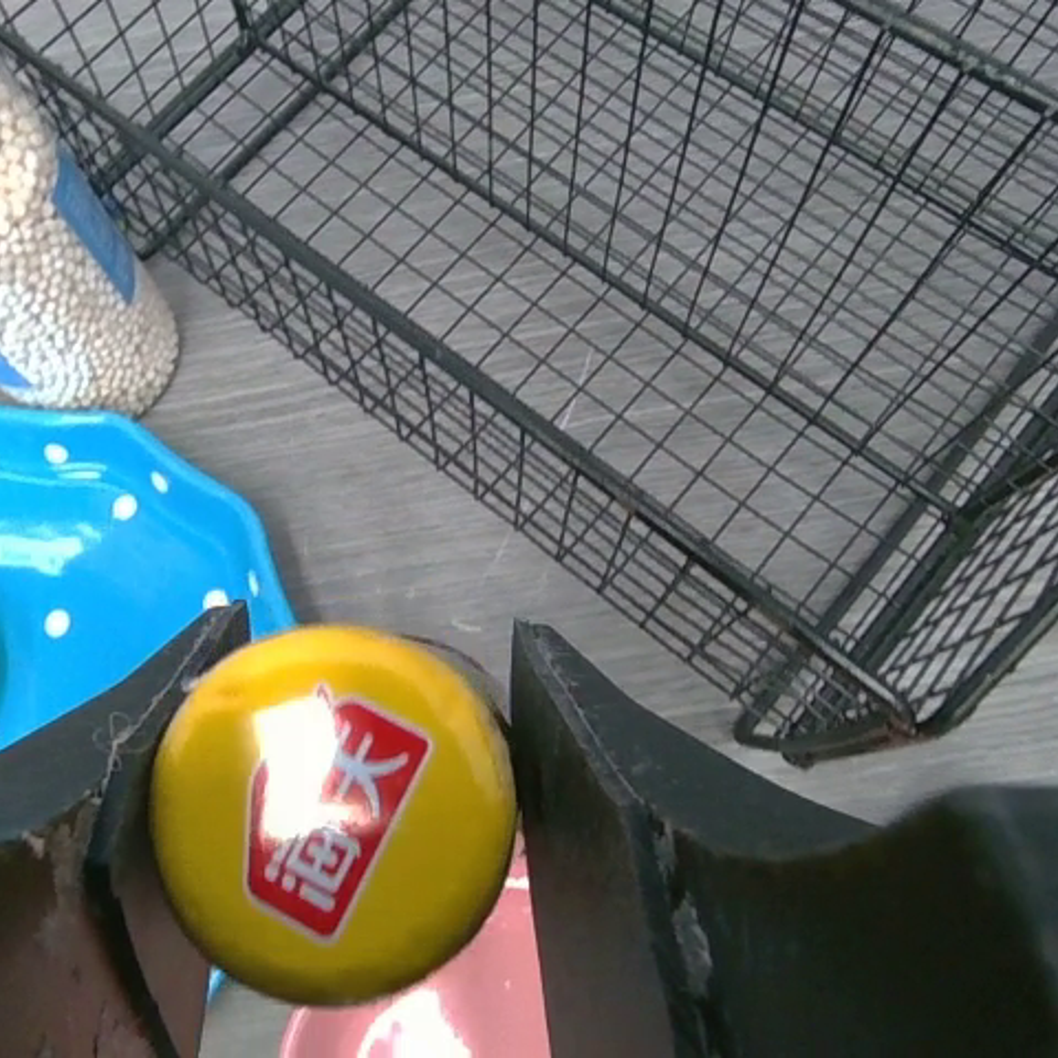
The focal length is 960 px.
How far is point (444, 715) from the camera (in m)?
0.089
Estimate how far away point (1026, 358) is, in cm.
27.4
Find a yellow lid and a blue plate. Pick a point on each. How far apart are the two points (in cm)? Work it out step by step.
Yellow lid: at (331, 772), depth ≈ 8.7 cm
Blue plate: at (31, 508), depth ≈ 29.5 cm
Difference across the image ≈ 11.1 cm
Depth difference = 29.5 - 8.7 = 20.8 cm
Distance = √(difference across the image² + depth difference²) = √(11.1² + 20.8²) = 23.6 cm
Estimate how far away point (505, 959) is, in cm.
24.1
